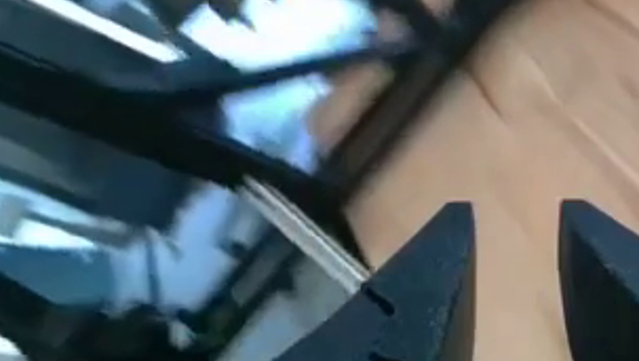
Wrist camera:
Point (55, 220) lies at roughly 211.6 centimeters from the camera.
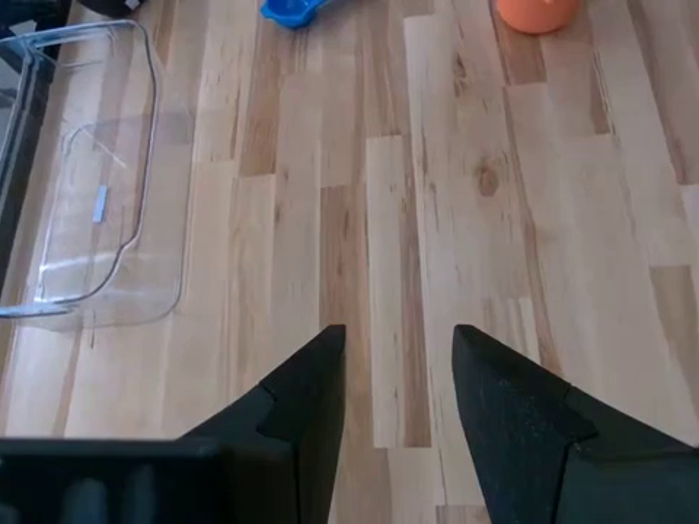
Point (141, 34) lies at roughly 55.8 centimeters from the camera.
